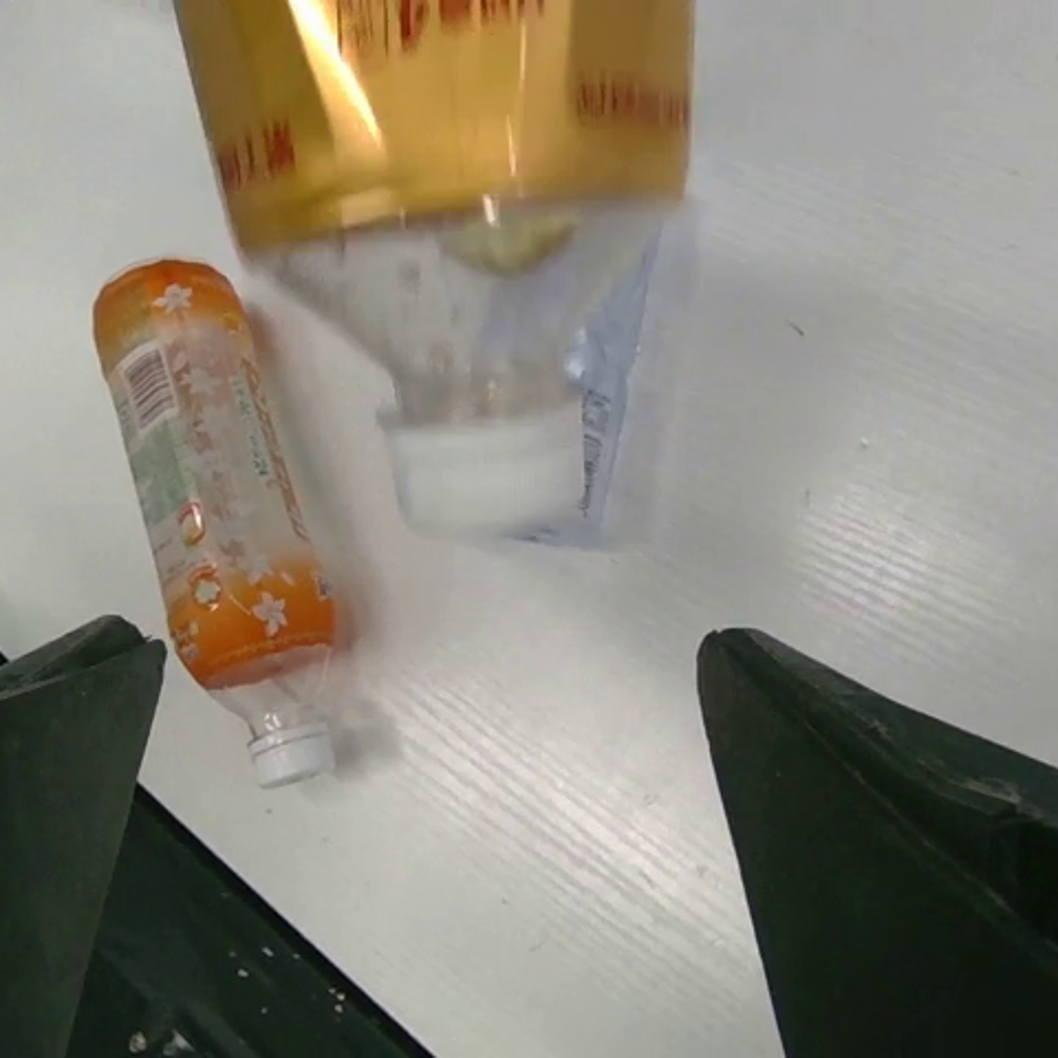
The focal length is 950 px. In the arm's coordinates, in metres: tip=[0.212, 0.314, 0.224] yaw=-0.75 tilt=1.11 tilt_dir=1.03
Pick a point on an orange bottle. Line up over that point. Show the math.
Orange bottle: at (250, 600)
Spot straight below the gripper: (662, 681)
Error right in the picture ≈ -0.138 m
Error up in the picture ≈ 0.029 m
Picture right, in the arm's axes = (cos(yaw), sin(yaw)) = (cos(-0.75), sin(-0.75)) = (0.732, -0.682)
Picture up, in the arm's axes = (-sin(yaw), cos(yaw)) = (0.682, 0.732)
Move = error right × picture right + error up × picture up = -0.138 × (0.732, -0.682) + 0.029 × (0.682, 0.732) = (-0.081, 0.115) m
New position = tip + move = (0.212, 0.314) + (-0.081, 0.115) = (0.131, 0.429) m
Length of the move = √((-0.081)² + 0.115²) = 0.141 m
Lined up before the move (within 0.02 m)? 0.141 ≥ 0.02, so no
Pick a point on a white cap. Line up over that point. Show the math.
White cap: at (294, 754)
Spot straight below the gripper: (662, 681)
Error right in the picture ≈ -0.127 m
Error up in the picture ≈ -0.027 m
Picture right, in the arm's axes = (cos(yaw), sin(yaw)) = (cos(-0.75), sin(-0.75)) = (0.732, -0.682)
Picture up, in the arm's axes = (-sin(yaw), cos(yaw)) = (0.682, 0.732)
Move = error right × picture right + error up × picture up = -0.127 × (0.732, -0.682) + (-0.027) × (0.682, 0.732) = (-0.111, 0.067) m
New position = tip + move = (0.212, 0.314) + (-0.111, 0.067) = (0.101, 0.381) m
Length of the move = √((-0.111)² + 0.067²) = 0.130 m
Lined up before the move (within 0.02 m)? 0.130 ≥ 0.02, so no
